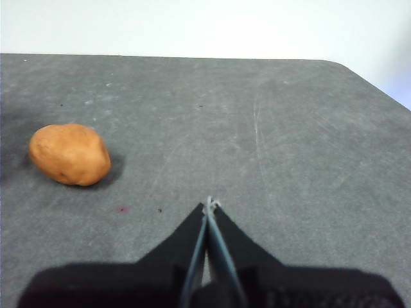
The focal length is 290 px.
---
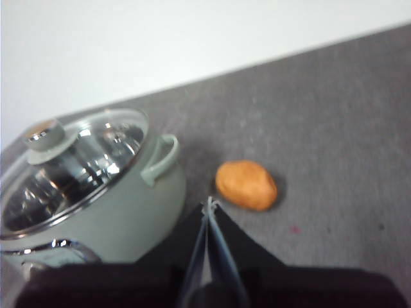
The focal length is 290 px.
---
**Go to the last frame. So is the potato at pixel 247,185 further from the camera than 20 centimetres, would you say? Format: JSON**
{"estimate": true}

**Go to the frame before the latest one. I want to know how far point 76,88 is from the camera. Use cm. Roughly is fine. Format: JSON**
{"estimate_cm": 53}

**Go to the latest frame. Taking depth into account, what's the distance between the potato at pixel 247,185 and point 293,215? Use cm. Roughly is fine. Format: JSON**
{"estimate_cm": 7}

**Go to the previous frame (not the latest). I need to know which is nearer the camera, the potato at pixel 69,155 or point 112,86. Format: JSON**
{"estimate": "potato at pixel 69,155"}

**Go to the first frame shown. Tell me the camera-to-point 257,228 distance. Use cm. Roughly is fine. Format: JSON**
{"estimate_cm": 27}

